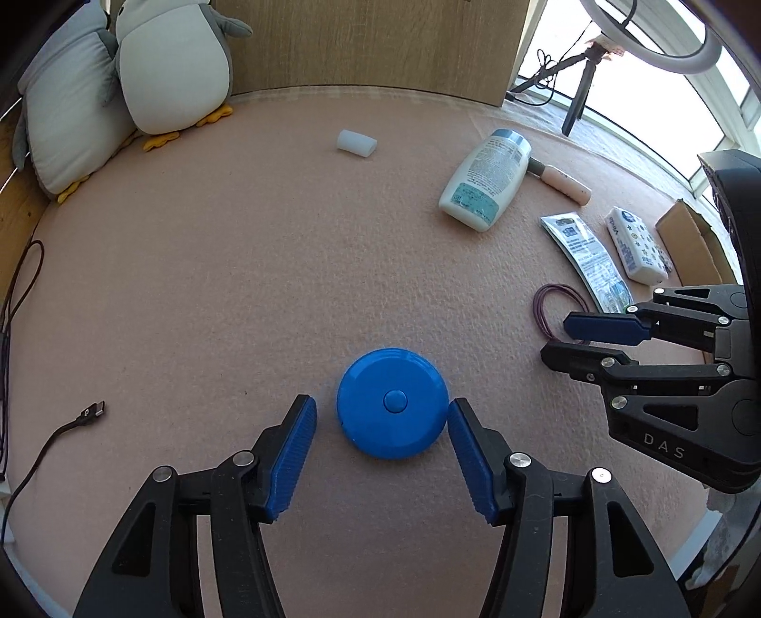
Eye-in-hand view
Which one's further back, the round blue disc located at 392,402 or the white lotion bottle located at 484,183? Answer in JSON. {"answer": "white lotion bottle"}
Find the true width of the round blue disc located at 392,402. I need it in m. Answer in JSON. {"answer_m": 0.048}
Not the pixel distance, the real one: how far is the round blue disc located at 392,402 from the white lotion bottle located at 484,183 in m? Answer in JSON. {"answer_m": 0.158}
